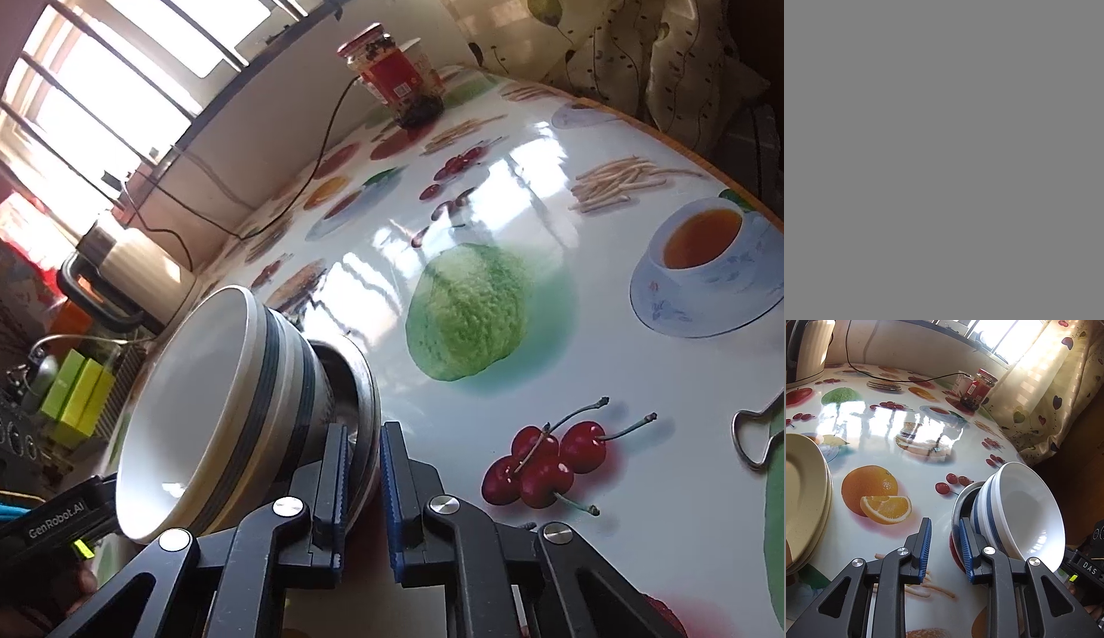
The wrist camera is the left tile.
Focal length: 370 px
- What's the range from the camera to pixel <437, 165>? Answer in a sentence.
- Pixel <437, 165> appears at a camera distance of 30.3 cm.
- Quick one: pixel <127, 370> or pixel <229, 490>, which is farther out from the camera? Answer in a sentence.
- Ranking pixel <229, 490> and pixel <127, 370> by depth, the farther comes out as pixel <127, 370>.
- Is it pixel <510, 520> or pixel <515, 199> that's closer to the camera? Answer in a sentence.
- Between pixel <515, 199> and pixel <510, 520>, the nearer to the camera turns out to be pixel <510, 520>.
